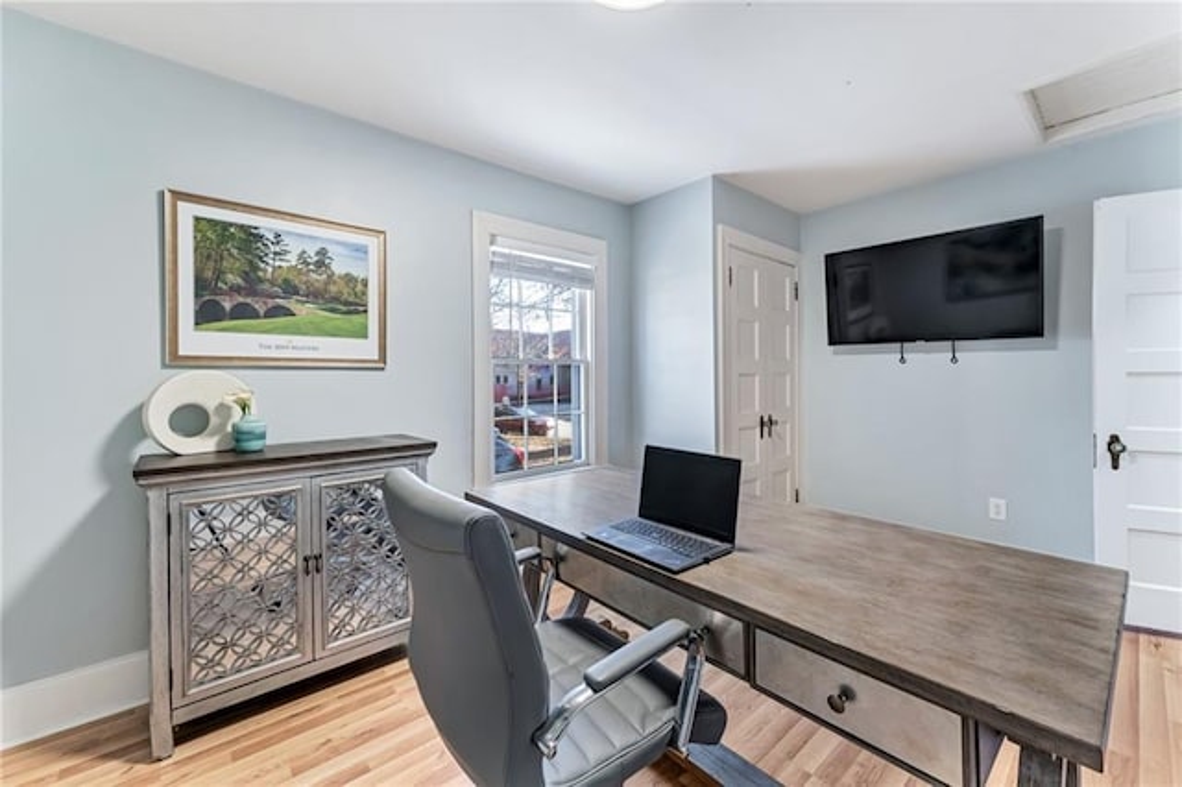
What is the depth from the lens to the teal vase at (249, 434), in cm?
201.0
